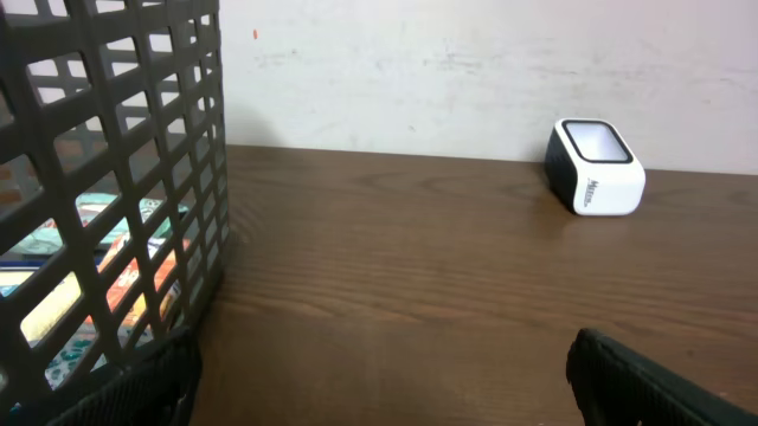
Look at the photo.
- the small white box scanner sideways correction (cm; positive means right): 25
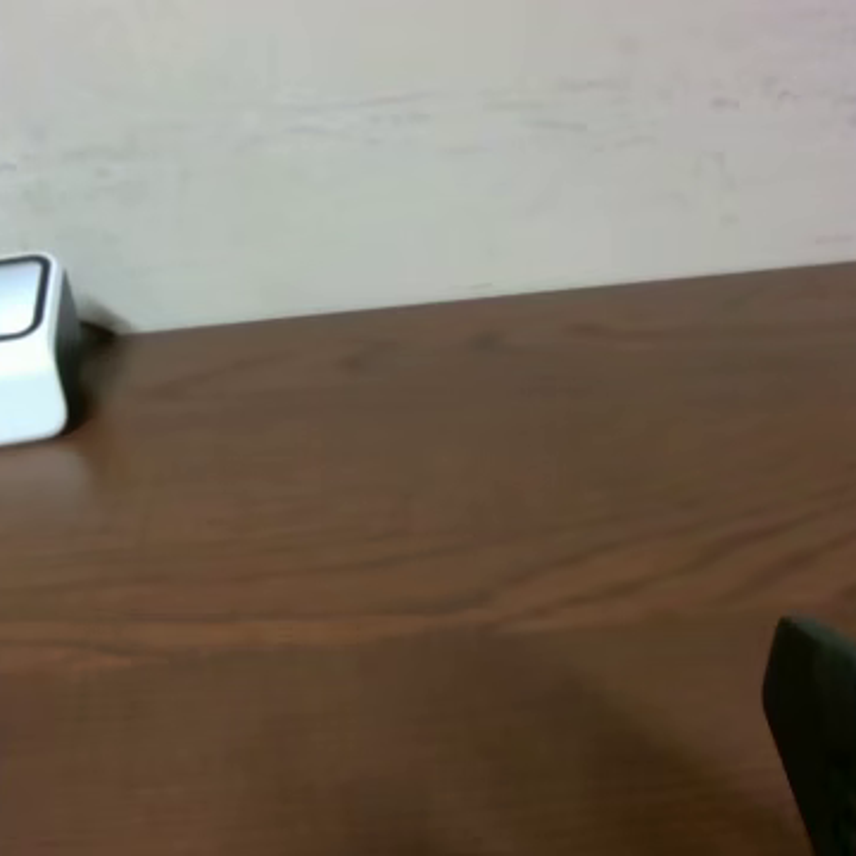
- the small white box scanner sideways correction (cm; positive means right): -21
